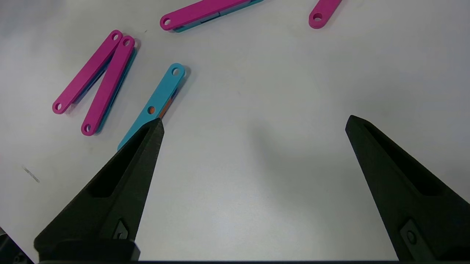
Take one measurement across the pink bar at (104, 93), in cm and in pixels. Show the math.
Real size ≈ 12.8 cm
Edges: (86, 135), (130, 36)
Apparent size = √((130 − 86)² + (135 − 36)²) = 108 px
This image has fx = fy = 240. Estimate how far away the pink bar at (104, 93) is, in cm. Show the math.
Distance from the camera = focal length × real size ÷ apparent size = 240 × 12.8 ÷ 108 = 28.4 cm
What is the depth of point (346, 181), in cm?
21.0
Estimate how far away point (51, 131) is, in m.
0.304
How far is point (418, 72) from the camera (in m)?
0.214
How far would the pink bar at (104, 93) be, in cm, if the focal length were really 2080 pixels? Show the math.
Distance from the camera = focal length × real size ÷ apparent size = 2080 × 12.8 ÷ 108 = 246.5 cm
